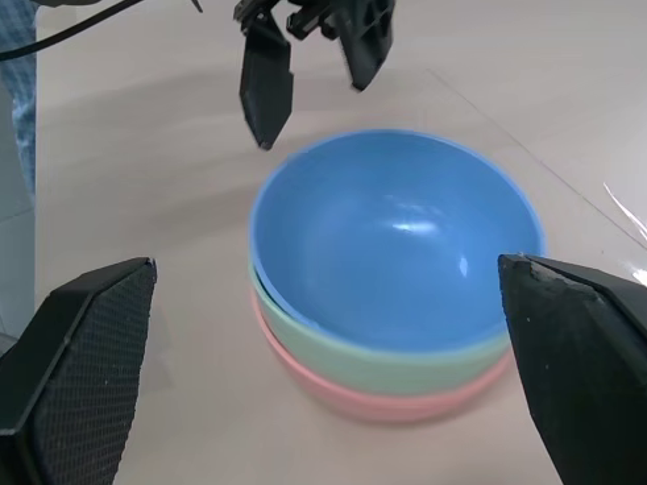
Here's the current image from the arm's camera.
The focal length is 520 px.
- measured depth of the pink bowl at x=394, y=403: 8.9 in
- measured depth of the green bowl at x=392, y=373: 8.1 in
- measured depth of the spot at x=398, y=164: 11.2 in
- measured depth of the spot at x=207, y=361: 11.5 in
